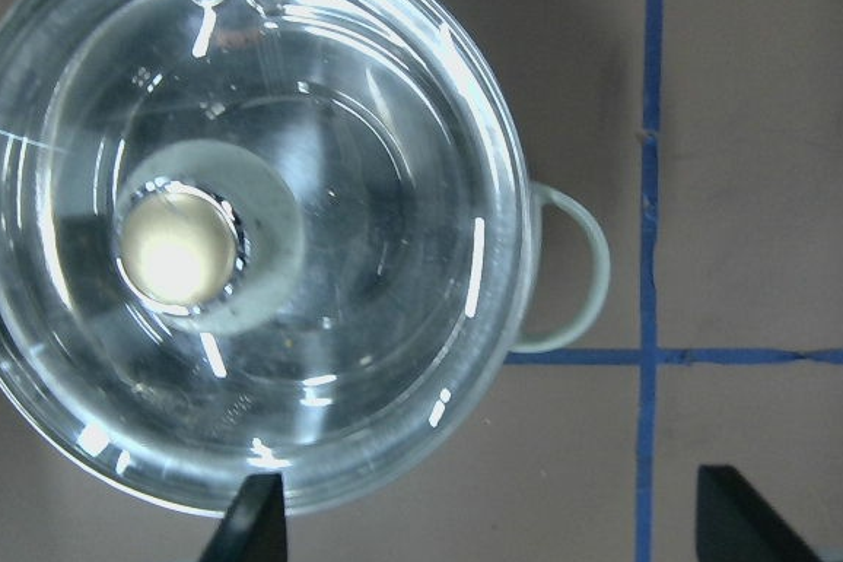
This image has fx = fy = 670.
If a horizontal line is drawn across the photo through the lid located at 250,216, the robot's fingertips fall below it.
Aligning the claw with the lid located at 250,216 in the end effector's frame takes 0.076 metres to the left and 0.060 metres up.
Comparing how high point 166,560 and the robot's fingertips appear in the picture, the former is lower.
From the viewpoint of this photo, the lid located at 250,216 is 0.232 metres away.
